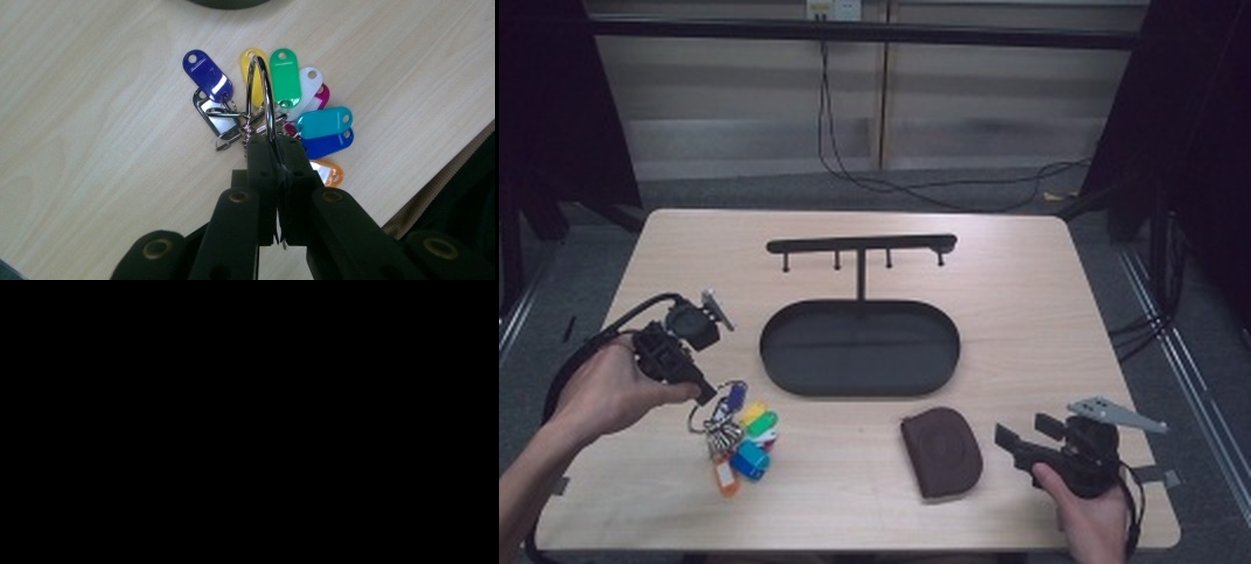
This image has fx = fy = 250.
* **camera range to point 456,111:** 21.8 centimetres
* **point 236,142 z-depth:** 21.1 centimetres
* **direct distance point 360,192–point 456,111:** 10.8 centimetres
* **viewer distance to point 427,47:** 20.9 centimetres
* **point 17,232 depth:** 21.2 centimetres
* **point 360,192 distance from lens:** 22.4 centimetres
